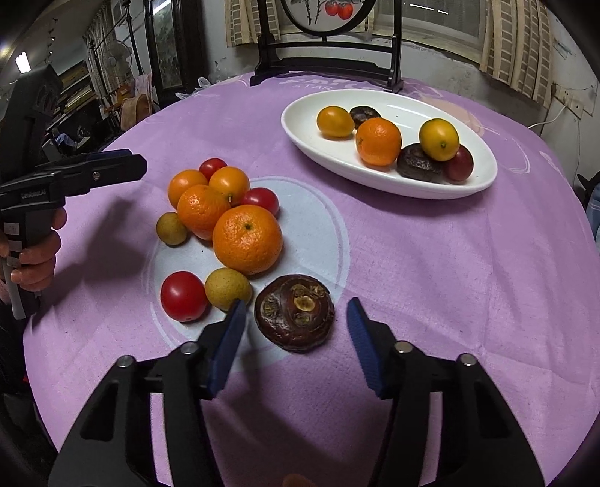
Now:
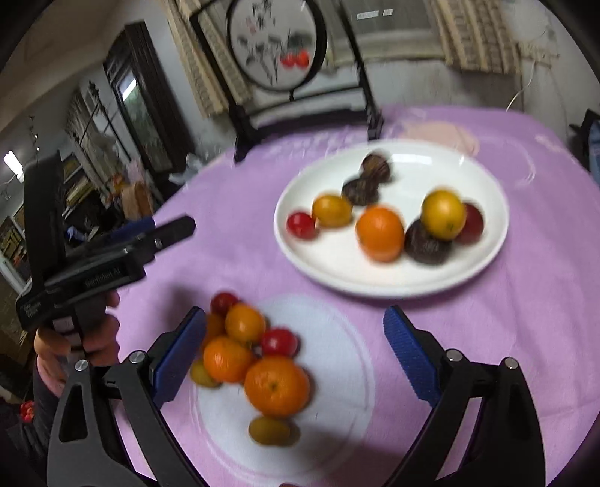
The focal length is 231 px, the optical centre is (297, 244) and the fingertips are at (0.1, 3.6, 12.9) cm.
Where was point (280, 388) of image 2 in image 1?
[254, 229]
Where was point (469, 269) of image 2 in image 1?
[453, 194]
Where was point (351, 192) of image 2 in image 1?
[358, 115]
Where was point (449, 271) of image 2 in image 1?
[435, 188]
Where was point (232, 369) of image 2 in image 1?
[206, 211]
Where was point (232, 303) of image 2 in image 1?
[221, 166]
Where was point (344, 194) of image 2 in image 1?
[351, 115]
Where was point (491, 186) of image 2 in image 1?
[486, 152]
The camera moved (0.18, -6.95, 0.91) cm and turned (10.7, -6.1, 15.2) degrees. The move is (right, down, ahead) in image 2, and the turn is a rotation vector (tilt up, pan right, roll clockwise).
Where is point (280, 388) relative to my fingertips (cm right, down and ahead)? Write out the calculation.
Match in image 1: (254, 229)
Lens distortion: too large to triangulate
Estimated depth ~ 12.5 cm
Right of the camera ~ -1.0 cm
Down from the camera ~ 9.1 cm
Offset = (right, down, depth) - fingertips = (-1.0, 9.1, 12.5) - (0.1, 3.6, 12.9) = (-1.1, 5.5, -0.4) cm
Would closing now pinch that exact spot? no
